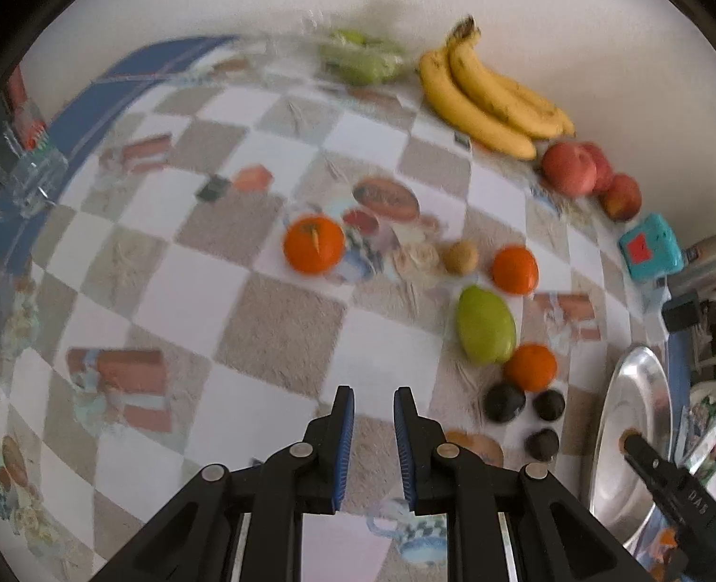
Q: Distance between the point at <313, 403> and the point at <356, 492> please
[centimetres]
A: 6 cm.
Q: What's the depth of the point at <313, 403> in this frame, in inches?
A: 6 in.
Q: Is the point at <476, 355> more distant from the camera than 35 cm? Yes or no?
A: No.
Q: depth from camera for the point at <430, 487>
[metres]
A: 0.06 m.
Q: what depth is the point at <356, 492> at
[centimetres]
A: 14 cm.
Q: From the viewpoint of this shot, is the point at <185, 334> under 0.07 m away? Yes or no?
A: No.
